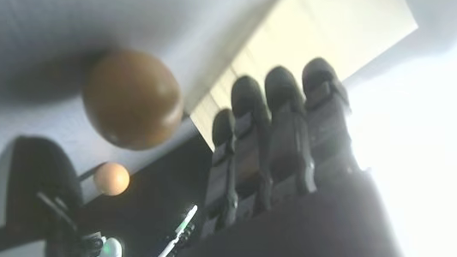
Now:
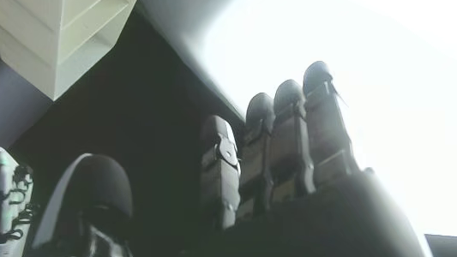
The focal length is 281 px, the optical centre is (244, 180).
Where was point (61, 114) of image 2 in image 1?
[184, 152]
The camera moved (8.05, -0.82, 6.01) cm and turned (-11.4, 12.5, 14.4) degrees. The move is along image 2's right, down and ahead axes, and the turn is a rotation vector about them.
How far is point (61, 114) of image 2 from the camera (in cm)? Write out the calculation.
In image 1: (184, 152)
Lens distortion: small
With the camera's turn undone = (184, 152) rotated by (11.4, -12.5, -14.4) degrees = (99, 116)
Disparity in x = 99 - 61 = 38 px
Pixels from centre = 99 - 244 = -145 px
Depth = (focal length * move right - pixels from centre * move ahead) / disparity = (281 * 8.05 - (-145) * 6.01) / 38 = (2262.05 - (-871.45)) / 38 = 3133.5 / 38 = 82.5 cm
